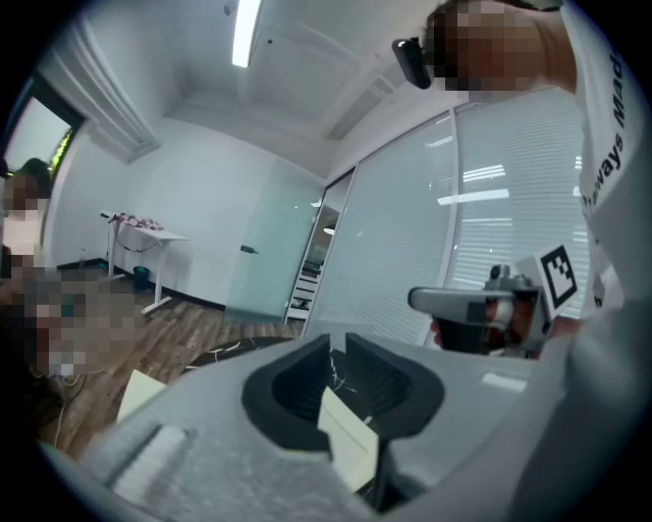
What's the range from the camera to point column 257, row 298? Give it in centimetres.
The camera is 192 centimetres from point column 257, row 298.
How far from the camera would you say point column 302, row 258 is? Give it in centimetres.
219 centimetres or so.
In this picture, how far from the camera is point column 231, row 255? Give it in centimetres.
Roughly 181 centimetres from the viewpoint.
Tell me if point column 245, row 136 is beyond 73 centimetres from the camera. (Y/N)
Y.
